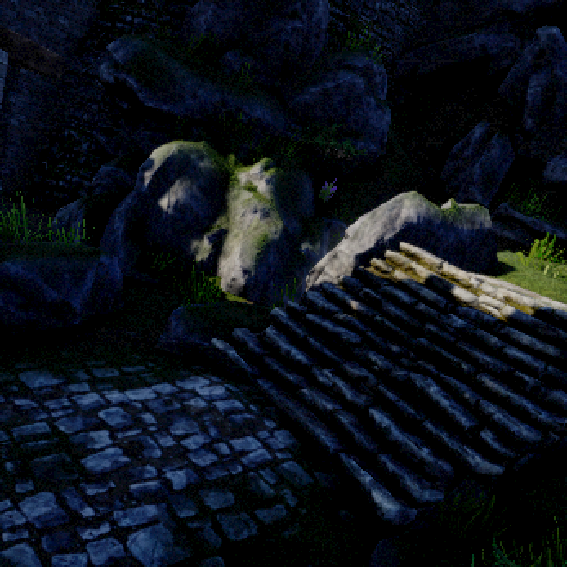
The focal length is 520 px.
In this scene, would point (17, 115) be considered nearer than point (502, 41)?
Yes

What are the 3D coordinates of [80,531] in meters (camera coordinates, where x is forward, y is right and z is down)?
(3.68, -1.58, 1.95)

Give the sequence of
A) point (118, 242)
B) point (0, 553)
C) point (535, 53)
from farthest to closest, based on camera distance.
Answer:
point (535, 53) → point (118, 242) → point (0, 553)

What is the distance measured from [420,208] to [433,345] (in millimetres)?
3329

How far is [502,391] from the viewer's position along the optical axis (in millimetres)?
6196

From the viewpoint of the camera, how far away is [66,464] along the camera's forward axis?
4.32 m

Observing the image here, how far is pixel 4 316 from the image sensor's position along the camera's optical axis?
6.26 metres

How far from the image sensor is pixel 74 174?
1654 cm

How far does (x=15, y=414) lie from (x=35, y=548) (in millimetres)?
1795

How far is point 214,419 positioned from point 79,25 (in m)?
15.4

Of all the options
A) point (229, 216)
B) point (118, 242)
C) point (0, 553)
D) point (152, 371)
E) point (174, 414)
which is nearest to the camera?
point (0, 553)

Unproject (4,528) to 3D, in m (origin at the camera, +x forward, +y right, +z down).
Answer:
(3.48, -2.11, 1.86)

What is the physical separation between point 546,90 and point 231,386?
19.8 meters

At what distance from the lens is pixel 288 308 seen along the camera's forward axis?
26.4ft

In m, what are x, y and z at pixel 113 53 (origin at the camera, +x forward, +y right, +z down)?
(14.58, -4.67, -6.07)

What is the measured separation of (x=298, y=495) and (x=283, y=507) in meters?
0.24

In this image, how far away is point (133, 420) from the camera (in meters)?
5.23

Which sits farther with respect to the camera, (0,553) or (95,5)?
(95,5)

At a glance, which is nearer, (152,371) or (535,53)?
(152,371)

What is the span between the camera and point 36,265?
22.7 feet

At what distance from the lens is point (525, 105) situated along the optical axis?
21824 millimetres

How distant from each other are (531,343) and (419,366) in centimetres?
139

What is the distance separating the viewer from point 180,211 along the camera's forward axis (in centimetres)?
1221
